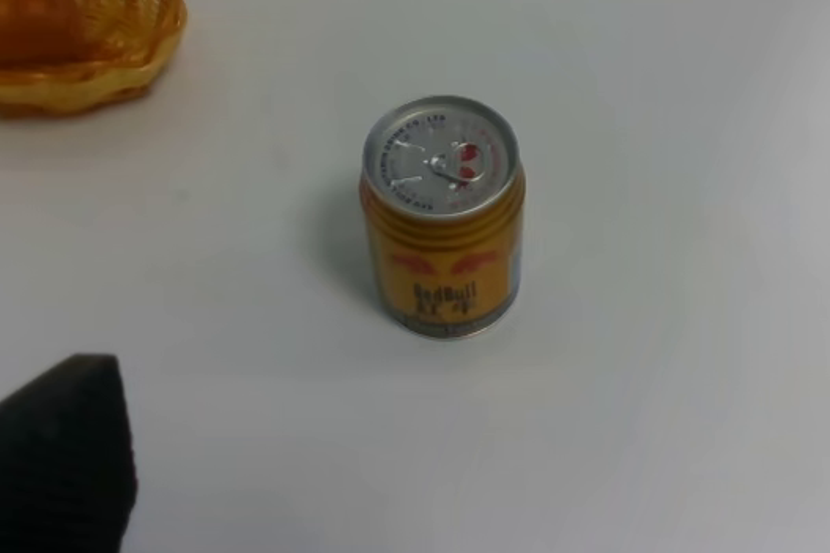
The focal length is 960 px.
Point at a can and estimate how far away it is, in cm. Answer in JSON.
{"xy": [443, 180], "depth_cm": 35.7}
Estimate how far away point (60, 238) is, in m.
0.438
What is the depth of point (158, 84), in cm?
50.0
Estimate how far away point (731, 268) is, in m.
0.436
